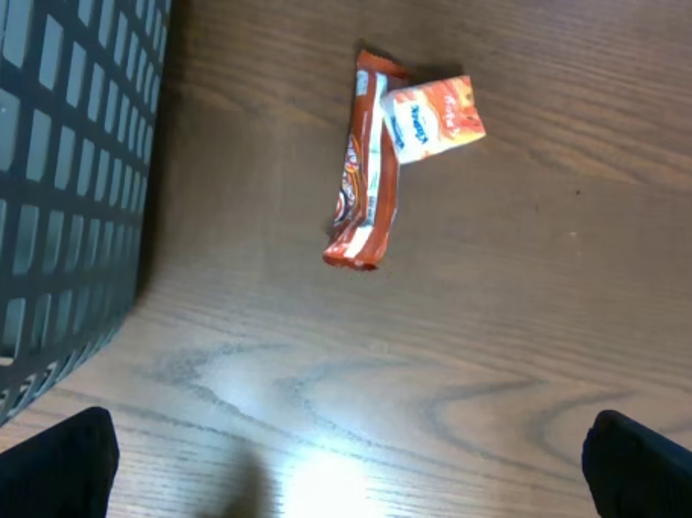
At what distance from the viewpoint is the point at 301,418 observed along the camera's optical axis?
405 mm

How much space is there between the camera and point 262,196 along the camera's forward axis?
40.4 centimetres

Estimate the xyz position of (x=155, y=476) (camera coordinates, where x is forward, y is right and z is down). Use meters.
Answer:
(0.397, -0.154, 0.176)

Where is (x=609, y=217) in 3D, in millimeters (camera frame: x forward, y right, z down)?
(422, 226, -35)

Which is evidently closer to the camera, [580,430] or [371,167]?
[371,167]

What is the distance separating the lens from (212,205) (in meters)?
0.401

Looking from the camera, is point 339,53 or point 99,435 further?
point 339,53

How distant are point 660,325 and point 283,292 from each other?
32.7 cm

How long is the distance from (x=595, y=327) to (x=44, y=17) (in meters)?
0.430

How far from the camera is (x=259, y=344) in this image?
1.322ft

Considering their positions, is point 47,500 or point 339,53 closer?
point 47,500

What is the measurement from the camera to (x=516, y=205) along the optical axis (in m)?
0.417

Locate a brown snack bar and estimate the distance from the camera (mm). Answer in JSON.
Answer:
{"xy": [362, 172], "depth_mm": 381}

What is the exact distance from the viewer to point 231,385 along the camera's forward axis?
40.2cm

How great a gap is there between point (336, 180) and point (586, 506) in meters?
0.352

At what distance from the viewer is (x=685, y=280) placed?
16.79 inches

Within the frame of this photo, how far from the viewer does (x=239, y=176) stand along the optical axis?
1.321ft

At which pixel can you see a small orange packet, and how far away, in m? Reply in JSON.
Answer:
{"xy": [428, 119], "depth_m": 0.364}

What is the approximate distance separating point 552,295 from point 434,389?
0.129 m
